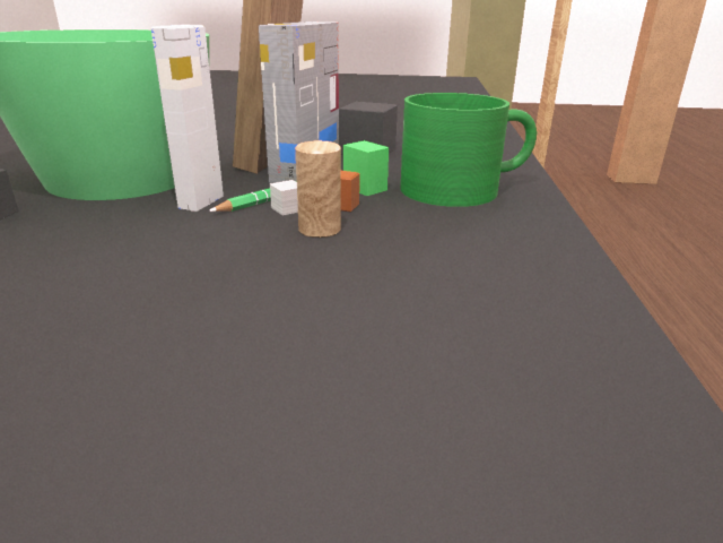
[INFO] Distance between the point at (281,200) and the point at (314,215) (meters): 0.054m
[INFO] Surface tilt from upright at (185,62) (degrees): 0°
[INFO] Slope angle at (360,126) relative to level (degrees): 90°
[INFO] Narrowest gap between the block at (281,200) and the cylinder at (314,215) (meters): 0.027m
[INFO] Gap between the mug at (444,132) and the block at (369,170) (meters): 0.012m
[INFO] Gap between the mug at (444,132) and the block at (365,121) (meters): 0.073m
